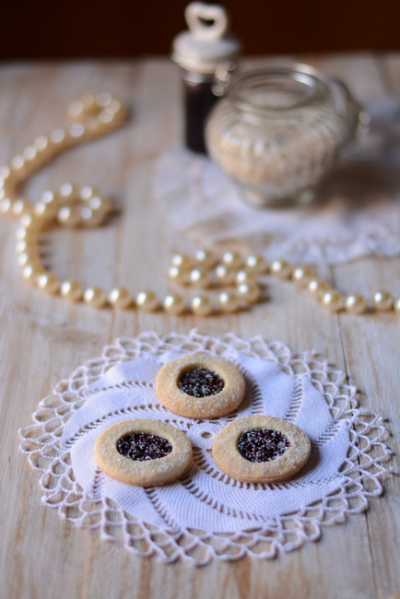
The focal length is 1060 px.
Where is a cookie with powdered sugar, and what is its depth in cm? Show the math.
Pixel: (261, 449)
Endpoints: (212, 449), (310, 449)
Span in the image = 310 - 212 = 98 px
Physical span ≈ 5.0 cm
Depth = focal length * physical span / span in the image = 1060 * 5.0 / 98 = 54.1 cm
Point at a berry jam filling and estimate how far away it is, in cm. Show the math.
Pixel: (143, 446)
Endpoints: (117, 445), (171, 447)
Span in the image = sqrt((171 - 117)^2 + (447 - 445)^2) = 54 px
Physical span ≈ 2.8 cm
Depth = focal length * physical span / span in the image = 1060 * 2.8 / 54 = 55.0 cm
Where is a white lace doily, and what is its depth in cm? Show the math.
Pixel: (205, 488)
Endpoints: (22, 447), (387, 458)
Span in the image = sqrt((387 - 22)^2 + (458 - 447)^2) = 365 px
Physical span ≈ 19.0 cm
Depth = focal length * physical span / span in the image = 1060 * 19.0 / 365 = 55.2 cm
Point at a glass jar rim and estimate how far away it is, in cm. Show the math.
Pixel: (286, 76)
Endpoints: (228, 94), (328, 83)
Span in the image = sqrt((328 - 228)^2 + (94 - 83)^2) = 101 px
Physical span ≈ 7.1 cm
Depth = focal length * physical span / span in the image = 1060 * 7.1 / 101 = 74.5 cm
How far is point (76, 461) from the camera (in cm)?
55.0
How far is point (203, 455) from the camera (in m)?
0.55
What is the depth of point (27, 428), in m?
0.57
